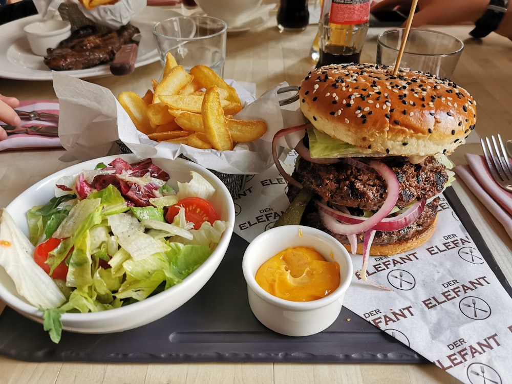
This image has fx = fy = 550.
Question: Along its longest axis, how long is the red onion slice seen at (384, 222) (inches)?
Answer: 2.7

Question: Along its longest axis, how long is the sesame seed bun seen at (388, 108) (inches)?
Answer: 4.5

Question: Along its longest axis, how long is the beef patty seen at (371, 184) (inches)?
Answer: 4.2

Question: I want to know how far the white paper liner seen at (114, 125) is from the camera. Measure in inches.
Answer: 15.9

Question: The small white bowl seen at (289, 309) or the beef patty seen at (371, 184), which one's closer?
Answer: small white bowl

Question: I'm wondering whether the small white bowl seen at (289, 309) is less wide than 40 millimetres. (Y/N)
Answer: N.

